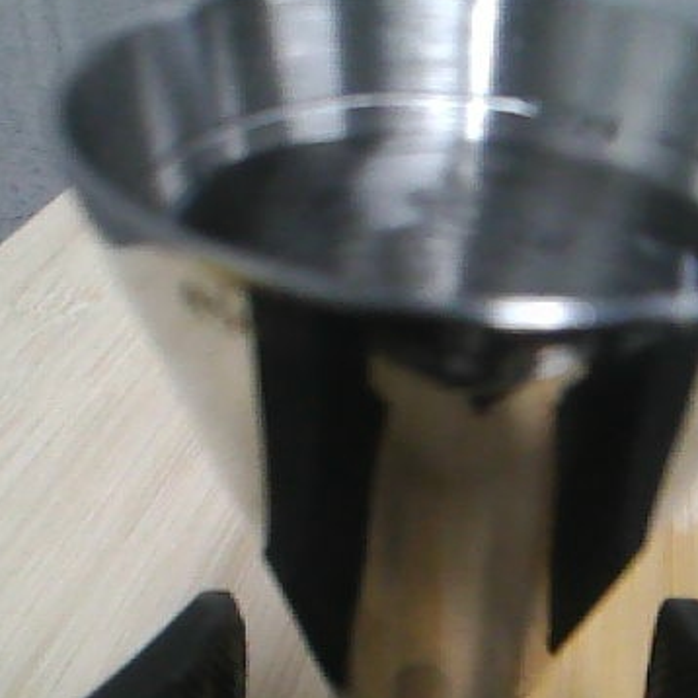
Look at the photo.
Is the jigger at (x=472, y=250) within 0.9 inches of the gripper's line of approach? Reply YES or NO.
NO

